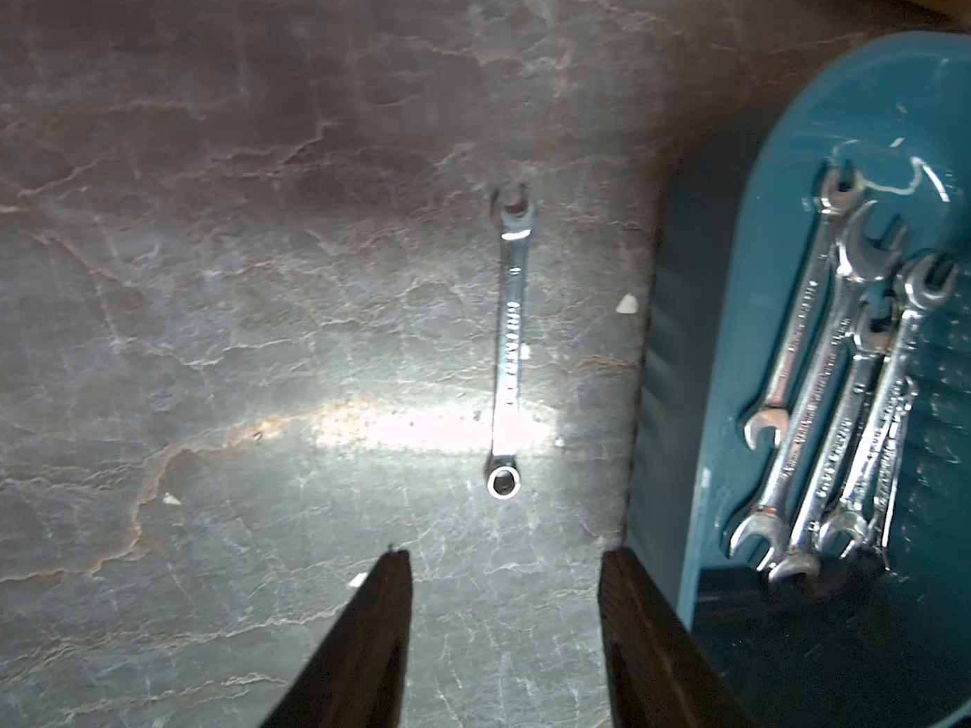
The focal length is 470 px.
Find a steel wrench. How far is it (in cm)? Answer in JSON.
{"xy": [871, 339], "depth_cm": 22.0}
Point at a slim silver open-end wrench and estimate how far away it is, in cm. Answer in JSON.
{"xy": [513, 209], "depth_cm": 17.9}
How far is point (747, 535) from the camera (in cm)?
23.2
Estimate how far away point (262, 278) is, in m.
0.17
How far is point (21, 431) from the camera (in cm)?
16.4
